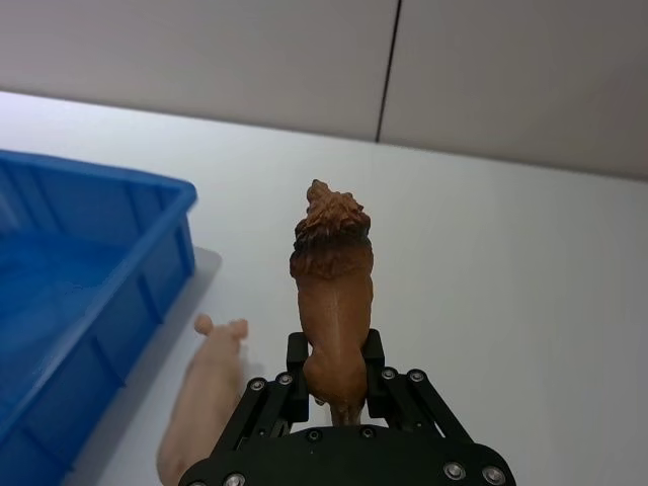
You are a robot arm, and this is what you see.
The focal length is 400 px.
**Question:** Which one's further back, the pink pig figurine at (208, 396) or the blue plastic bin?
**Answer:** The blue plastic bin

